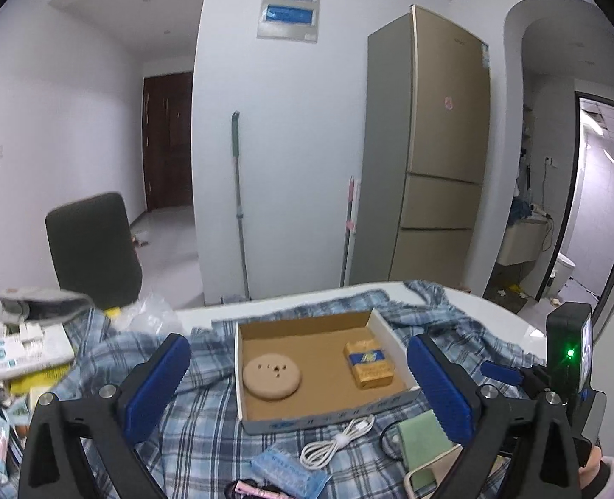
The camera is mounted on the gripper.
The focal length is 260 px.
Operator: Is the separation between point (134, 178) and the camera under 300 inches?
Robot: yes
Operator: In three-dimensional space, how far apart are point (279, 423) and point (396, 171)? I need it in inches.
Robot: 43.8 inches
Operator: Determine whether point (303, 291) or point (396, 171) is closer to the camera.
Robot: point (396, 171)
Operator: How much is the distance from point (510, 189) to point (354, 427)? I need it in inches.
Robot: 68.8 inches
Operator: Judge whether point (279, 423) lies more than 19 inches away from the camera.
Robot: no
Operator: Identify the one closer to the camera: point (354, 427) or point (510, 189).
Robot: point (354, 427)
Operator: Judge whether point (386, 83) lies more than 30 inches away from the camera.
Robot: yes
